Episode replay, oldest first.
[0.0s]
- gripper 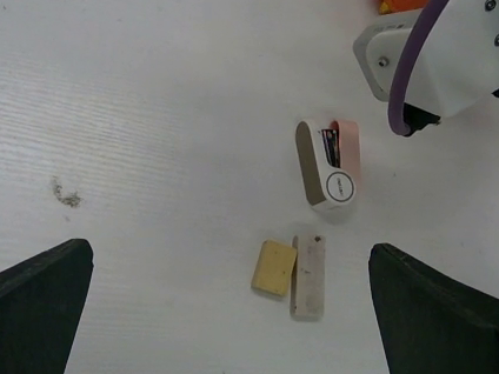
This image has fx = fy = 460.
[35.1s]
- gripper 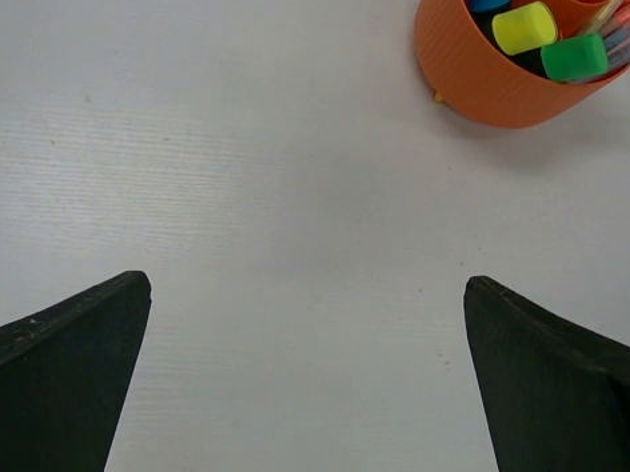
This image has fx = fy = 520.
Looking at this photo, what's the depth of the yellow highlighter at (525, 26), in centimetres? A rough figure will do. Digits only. 30
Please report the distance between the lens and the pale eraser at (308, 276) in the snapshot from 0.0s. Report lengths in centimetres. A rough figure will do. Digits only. 30
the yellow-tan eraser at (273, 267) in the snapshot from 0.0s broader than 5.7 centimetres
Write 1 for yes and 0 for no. 0
